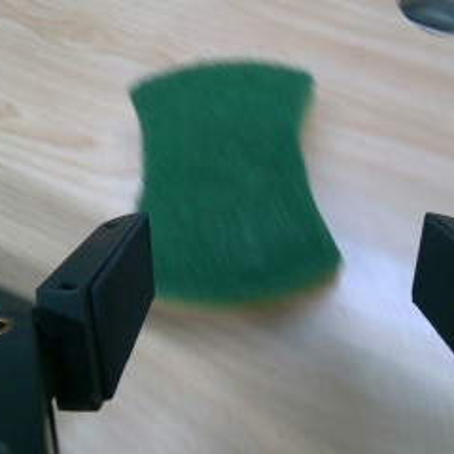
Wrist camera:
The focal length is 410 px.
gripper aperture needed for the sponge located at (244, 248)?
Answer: 6 cm
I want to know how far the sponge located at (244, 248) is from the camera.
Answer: 13 cm
